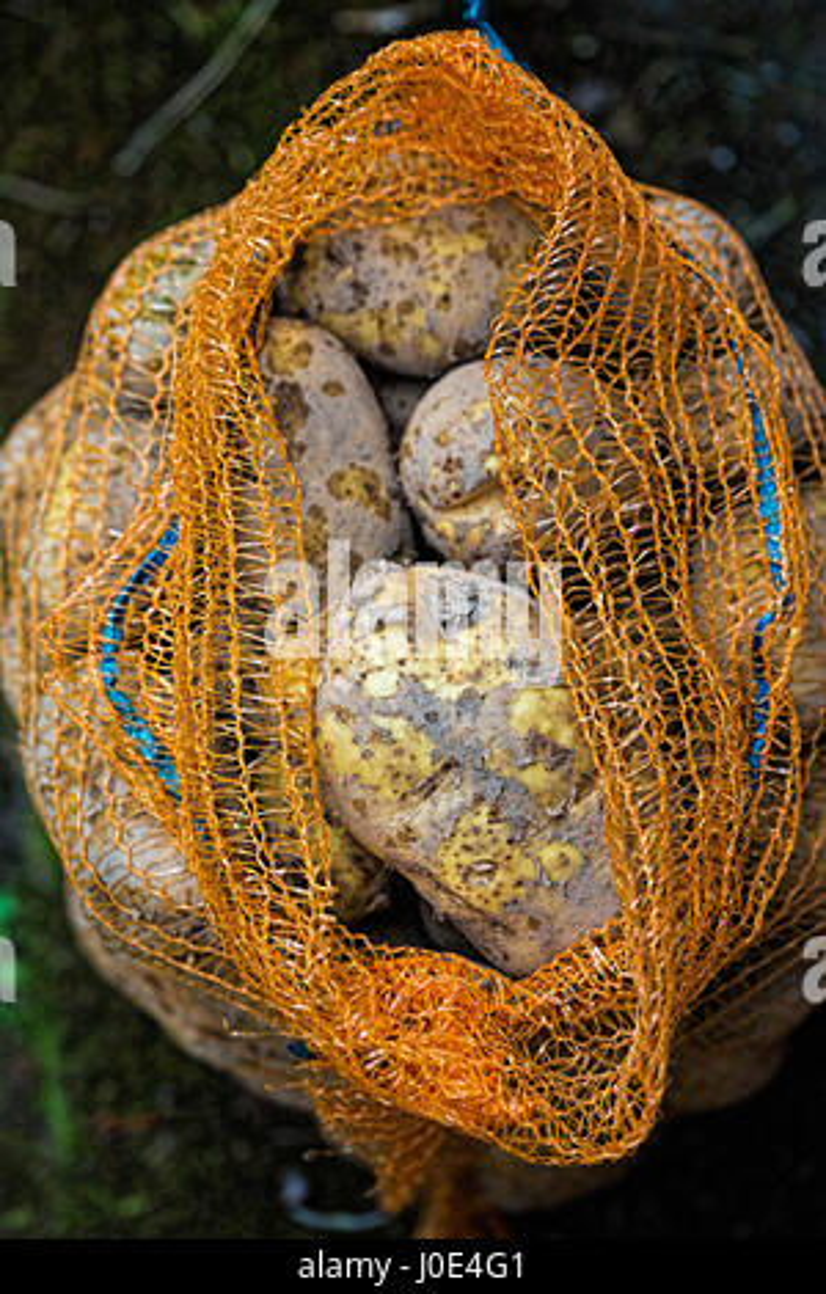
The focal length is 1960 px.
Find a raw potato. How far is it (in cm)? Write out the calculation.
Position in the image: (466, 761)
Edge pixels: (373, 568), (554, 948)
Size in the image = sqrt((554 - 373)^2 + (948 - 568)^2) = 421 px
Physical size ≈ 9.5 cm
Depth = focal length * physical size / size in the image = 1960 * 9.5 / 421 = 44.2 cm
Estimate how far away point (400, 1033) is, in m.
0.451
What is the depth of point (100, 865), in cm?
48.7
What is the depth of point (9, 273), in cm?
58.9
